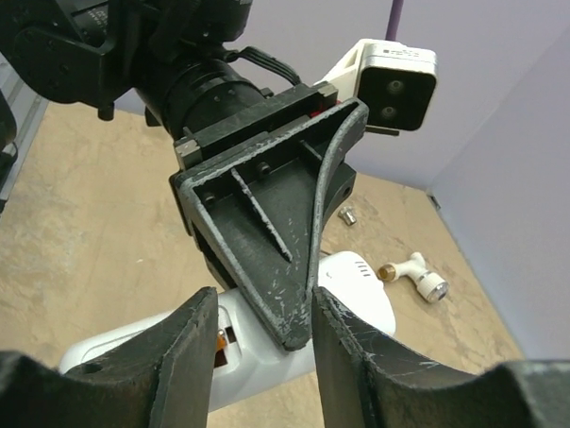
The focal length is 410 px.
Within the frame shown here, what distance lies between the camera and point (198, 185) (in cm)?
17.3

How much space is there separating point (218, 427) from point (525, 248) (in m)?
0.572

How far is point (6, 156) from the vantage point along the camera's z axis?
45.3cm

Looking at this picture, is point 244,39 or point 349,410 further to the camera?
point 244,39

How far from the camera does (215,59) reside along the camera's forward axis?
0.242 meters

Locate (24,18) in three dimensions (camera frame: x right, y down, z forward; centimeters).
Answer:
(-14.7, -11.0, 22.5)

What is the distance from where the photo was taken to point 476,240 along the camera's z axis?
0.770 m

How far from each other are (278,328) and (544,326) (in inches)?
24.61

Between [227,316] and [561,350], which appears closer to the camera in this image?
[227,316]

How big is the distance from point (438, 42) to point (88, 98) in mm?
604

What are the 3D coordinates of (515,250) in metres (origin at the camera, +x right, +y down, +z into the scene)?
(0.384, 0.062, 0.693)

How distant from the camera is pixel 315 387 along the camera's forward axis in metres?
0.427

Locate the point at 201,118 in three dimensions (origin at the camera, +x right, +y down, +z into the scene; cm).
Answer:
(-4.5, -5.0, 21.7)

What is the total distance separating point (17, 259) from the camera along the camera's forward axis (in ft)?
1.260

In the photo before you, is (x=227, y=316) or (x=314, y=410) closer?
(x=227, y=316)

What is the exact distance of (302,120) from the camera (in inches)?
8.37

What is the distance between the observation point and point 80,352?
0.519ft

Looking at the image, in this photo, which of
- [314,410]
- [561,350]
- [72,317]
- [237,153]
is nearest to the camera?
[237,153]

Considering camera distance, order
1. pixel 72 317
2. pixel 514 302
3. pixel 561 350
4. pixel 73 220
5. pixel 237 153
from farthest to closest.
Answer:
1. pixel 514 302
2. pixel 561 350
3. pixel 73 220
4. pixel 72 317
5. pixel 237 153

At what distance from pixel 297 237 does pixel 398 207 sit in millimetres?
631

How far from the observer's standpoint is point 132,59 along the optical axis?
0.812 feet

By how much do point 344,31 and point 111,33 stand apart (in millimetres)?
481

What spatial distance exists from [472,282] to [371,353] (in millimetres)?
692
